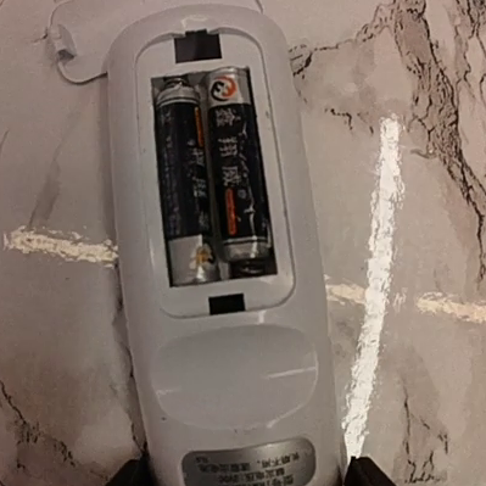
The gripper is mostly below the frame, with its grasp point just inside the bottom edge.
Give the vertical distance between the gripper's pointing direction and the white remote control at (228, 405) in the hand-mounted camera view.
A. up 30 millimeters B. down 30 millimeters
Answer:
A. up 30 millimeters
